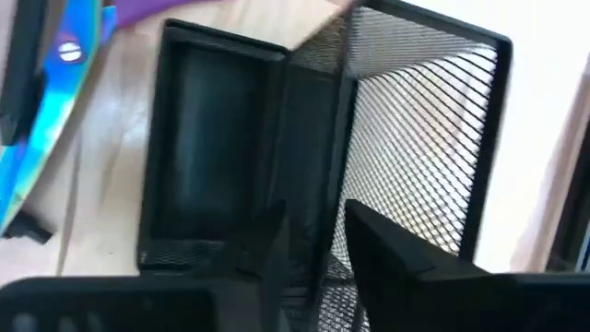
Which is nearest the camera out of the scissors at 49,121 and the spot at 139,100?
scissors at 49,121
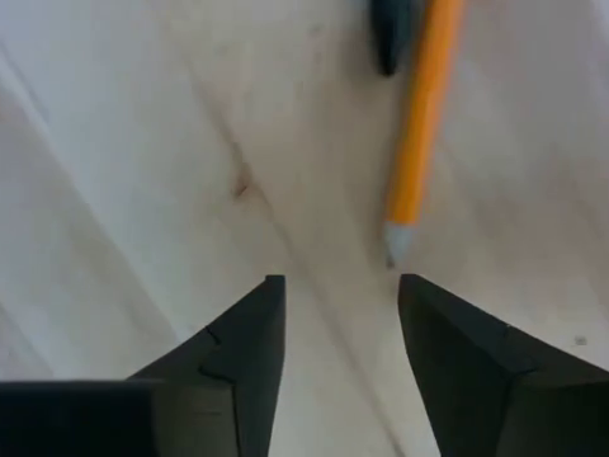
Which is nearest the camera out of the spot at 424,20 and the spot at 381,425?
spot at 424,20
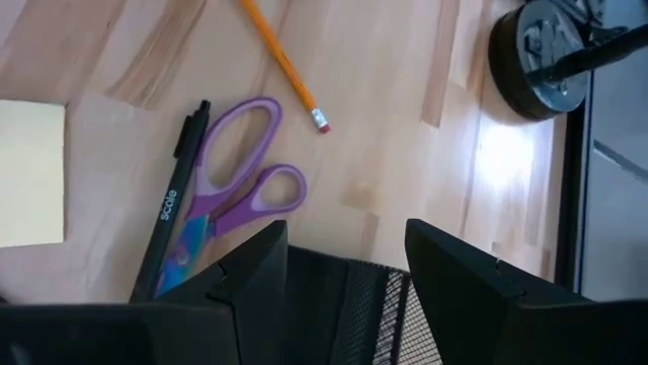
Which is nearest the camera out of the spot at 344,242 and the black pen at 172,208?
black pen at 172,208
